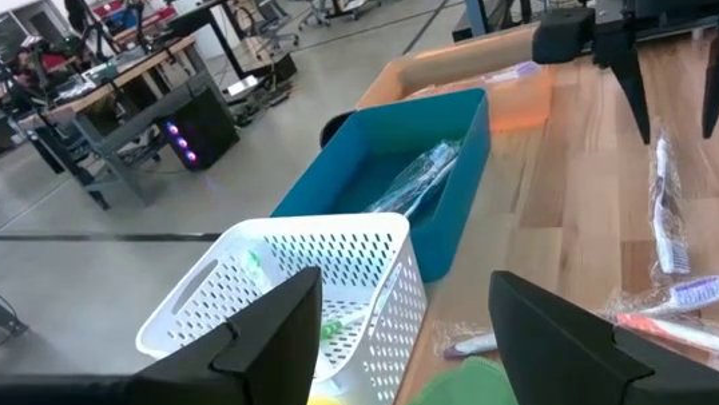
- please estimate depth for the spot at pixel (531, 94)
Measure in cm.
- Somewhere near 52.0 cm.
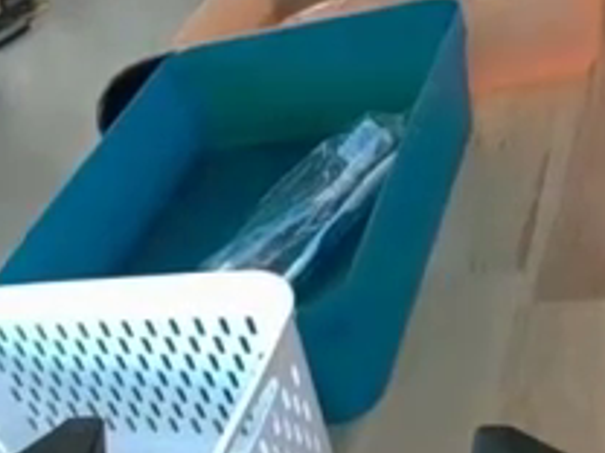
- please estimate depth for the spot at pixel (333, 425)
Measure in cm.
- Somewhere near 38.2 cm.
